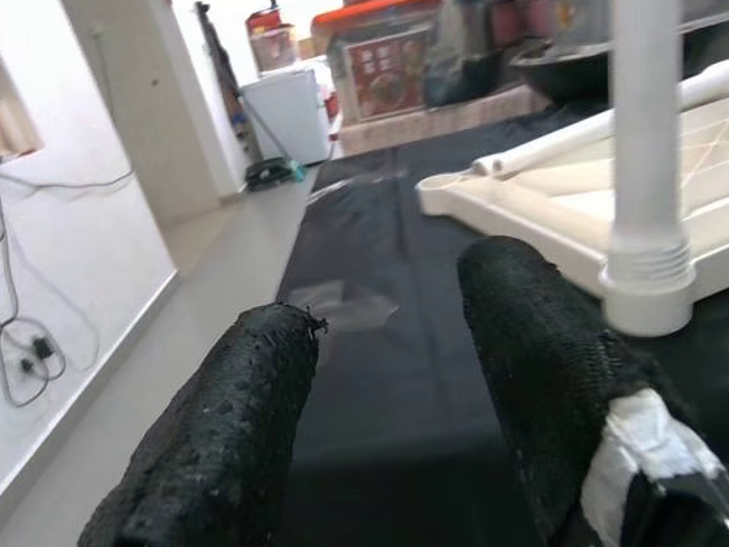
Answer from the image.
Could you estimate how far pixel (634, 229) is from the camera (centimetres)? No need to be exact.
33 centimetres.

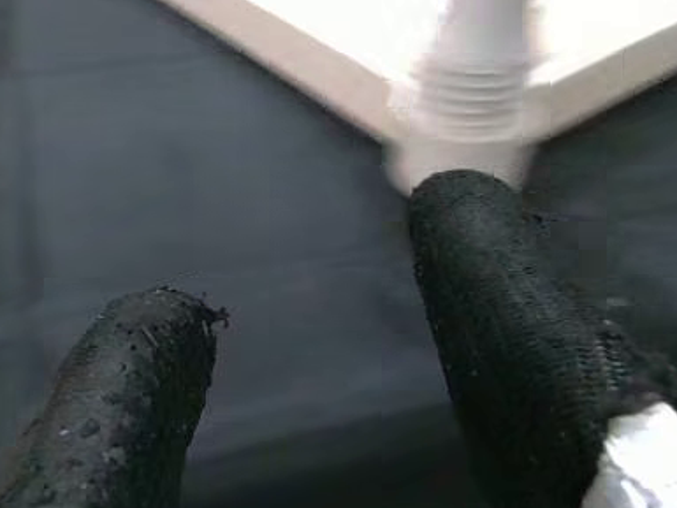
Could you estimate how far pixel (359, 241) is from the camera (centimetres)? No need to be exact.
26 centimetres.

